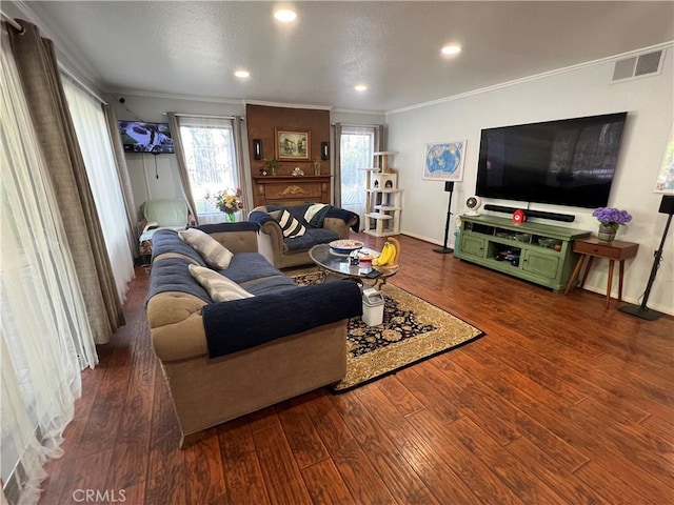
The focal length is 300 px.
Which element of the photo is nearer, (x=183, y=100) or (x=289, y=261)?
(x=289, y=261)

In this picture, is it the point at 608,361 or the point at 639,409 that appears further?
the point at 608,361

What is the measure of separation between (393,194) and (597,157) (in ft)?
11.5

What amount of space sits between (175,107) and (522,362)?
5.70 meters

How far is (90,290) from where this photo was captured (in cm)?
220

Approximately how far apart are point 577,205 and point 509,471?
3.21 metres

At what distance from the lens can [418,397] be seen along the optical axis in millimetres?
1887

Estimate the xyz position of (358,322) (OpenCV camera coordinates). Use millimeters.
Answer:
(198, 642, 2729)

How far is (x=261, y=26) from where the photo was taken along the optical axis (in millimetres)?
2363

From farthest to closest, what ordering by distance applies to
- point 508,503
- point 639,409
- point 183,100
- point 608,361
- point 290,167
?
point 290,167, point 183,100, point 608,361, point 639,409, point 508,503

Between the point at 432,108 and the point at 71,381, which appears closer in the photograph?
the point at 71,381

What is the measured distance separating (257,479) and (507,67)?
4388mm

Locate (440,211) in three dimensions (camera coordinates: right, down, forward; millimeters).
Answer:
(1874, -732, 5379)

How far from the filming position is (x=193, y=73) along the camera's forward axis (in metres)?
3.56

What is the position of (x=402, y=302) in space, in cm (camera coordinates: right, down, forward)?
(69, 52, 311)

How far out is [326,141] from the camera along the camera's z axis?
590 cm

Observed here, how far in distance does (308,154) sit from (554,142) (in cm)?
391

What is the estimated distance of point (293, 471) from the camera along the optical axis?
4.66 feet

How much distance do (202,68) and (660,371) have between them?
500 centimetres

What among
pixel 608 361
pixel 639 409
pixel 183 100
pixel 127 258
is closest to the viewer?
pixel 639 409

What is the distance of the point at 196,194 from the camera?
5.18m

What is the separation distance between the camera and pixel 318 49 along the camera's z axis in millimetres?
2832

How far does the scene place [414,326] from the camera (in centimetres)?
264
